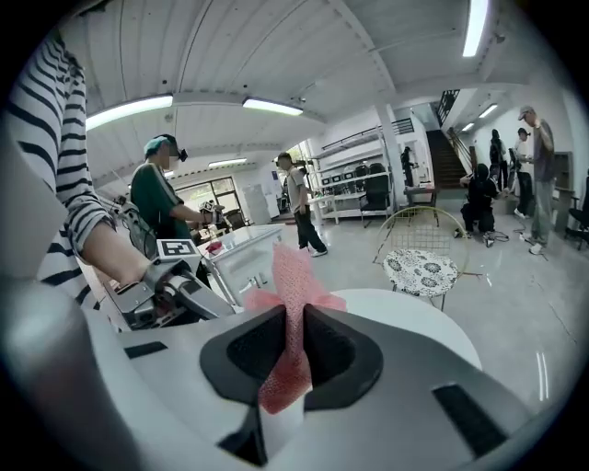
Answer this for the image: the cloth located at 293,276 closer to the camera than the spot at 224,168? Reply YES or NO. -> YES
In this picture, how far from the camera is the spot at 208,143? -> 2.96 m
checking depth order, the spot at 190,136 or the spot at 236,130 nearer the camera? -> The spot at 190,136
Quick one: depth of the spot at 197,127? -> 2.13 m
